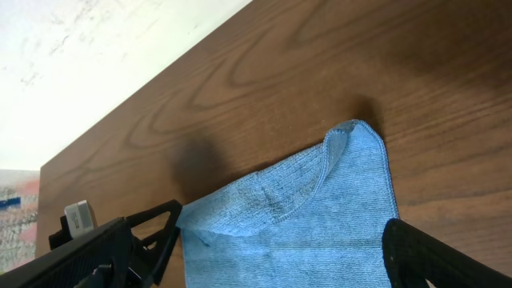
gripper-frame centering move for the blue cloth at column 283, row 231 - right by 1.3 in; down by 5.8 in
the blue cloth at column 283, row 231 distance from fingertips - 8.7 in
